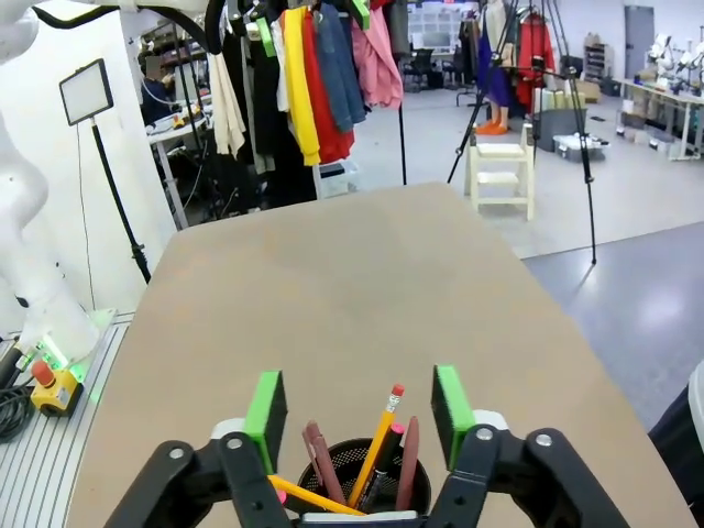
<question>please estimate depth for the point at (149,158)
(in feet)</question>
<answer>About 5.4 feet</answer>
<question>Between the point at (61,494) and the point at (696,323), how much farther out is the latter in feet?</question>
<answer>About 3.5 feet</answer>
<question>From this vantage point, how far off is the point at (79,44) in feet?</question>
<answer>About 3.7 feet</answer>
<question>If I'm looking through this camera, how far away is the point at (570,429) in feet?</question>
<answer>About 1.1 feet</answer>
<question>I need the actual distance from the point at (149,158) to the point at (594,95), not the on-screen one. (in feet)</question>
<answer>About 21.8 feet</answer>
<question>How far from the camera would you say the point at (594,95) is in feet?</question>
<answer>About 17.5 feet</answer>
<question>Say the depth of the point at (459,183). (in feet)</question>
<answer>About 9.9 feet</answer>
